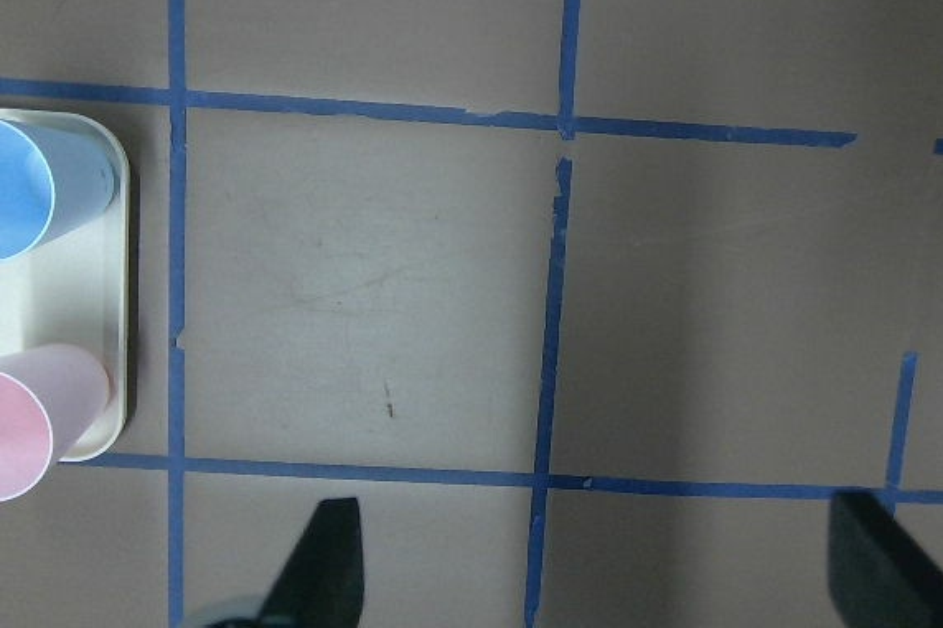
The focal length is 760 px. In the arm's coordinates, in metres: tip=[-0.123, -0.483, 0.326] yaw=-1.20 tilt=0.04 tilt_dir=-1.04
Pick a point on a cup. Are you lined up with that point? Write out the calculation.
Cup: at (53, 384)
Spot straight below the gripper: (534, 269)
Error right in the image: about -0.275 m
Error up in the image: about -0.051 m
Image right, in the arm's axes = (cos(yaw), sin(yaw)) = (cos(-1.20), sin(-1.20)) = (0.362, -0.932)
Image up, in the arm's axes = (-sin(yaw), cos(yaw)) = (0.932, 0.362)
Move = error right * image right + error up * image up = -0.275 * (0.362, -0.932) + (-0.051) * (0.932, 0.362) = (-0.147, 0.238) m
Target = tip + move = (-0.123, -0.483) + (-0.147, 0.238) = (-0.270, -0.245) m
Distance to move = sqrt((-0.147)^2 + 0.238^2) = 0.280 m
Lined up (within 0.02 m)? 0.280 >= 0.02, so no
